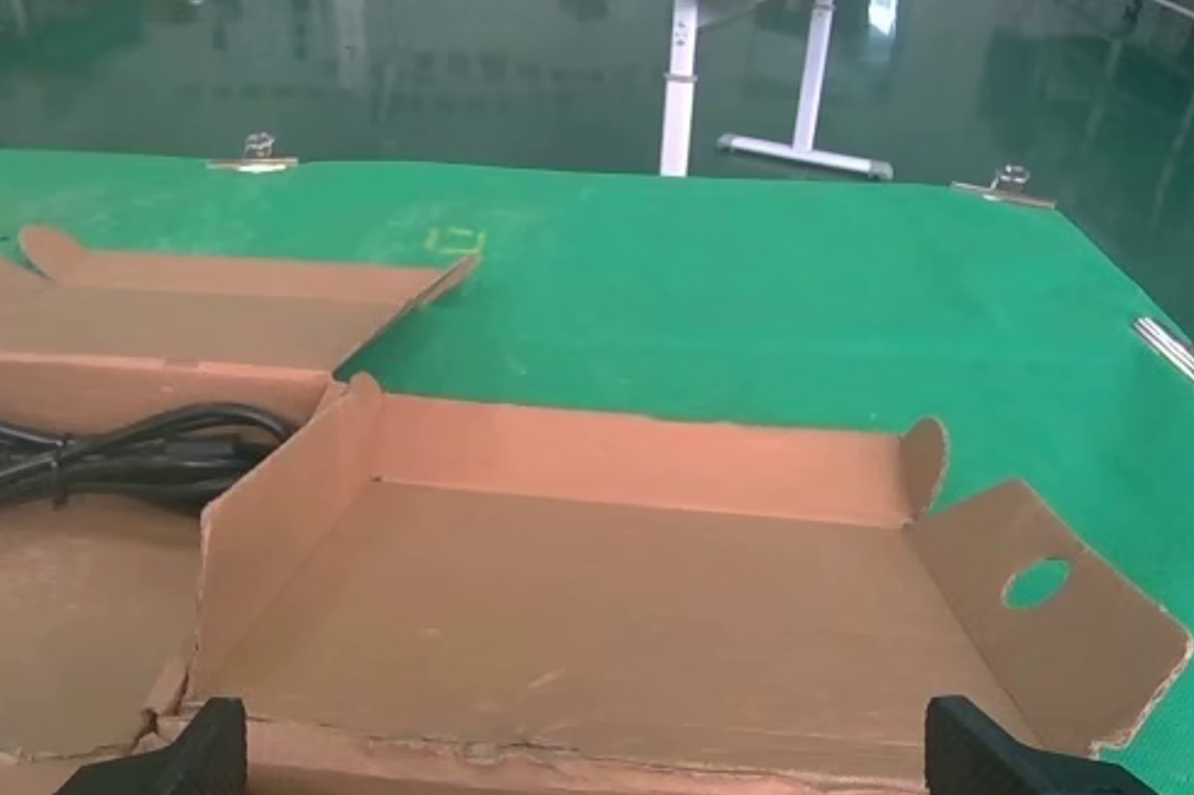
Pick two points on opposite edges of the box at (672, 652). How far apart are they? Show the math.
Real size ≈ 26.0 cm
Edge pixels: (198, 616), (1164, 691)
Size in the image = √((1164 - 198)² + (691 - 616)²) = 969 px
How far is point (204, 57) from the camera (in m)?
3.562
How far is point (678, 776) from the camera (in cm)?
24.1
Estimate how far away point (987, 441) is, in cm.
45.3
